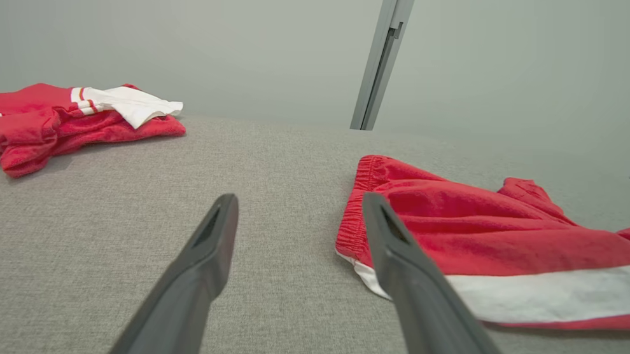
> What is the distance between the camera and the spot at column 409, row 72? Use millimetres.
753 mm.
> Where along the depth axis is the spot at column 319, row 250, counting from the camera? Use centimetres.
24.0 cm.
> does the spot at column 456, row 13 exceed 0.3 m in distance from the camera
Yes.
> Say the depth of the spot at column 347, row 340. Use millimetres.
188 mm.
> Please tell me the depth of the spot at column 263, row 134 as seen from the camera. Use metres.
0.415 m.
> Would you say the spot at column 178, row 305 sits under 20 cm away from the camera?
Yes.
